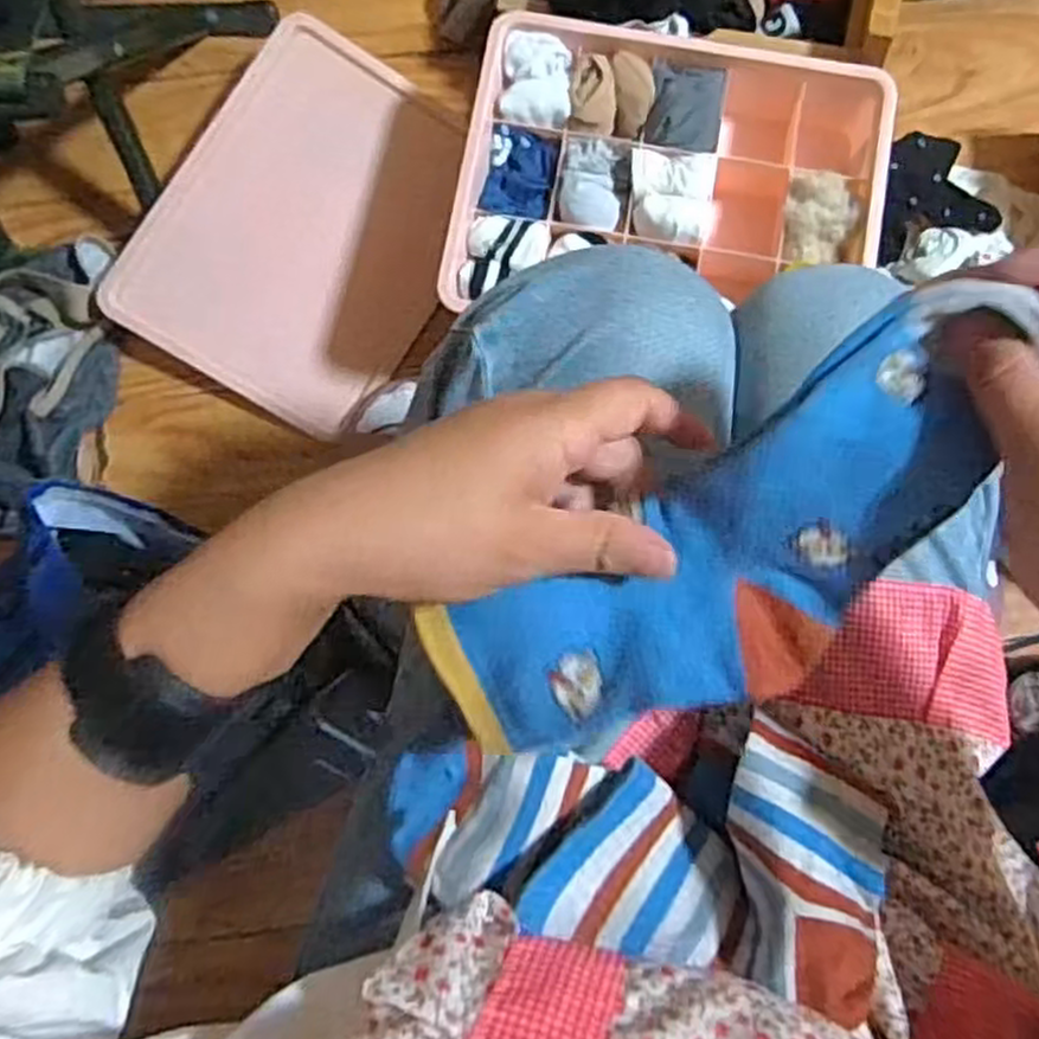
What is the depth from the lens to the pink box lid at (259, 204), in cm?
77.5
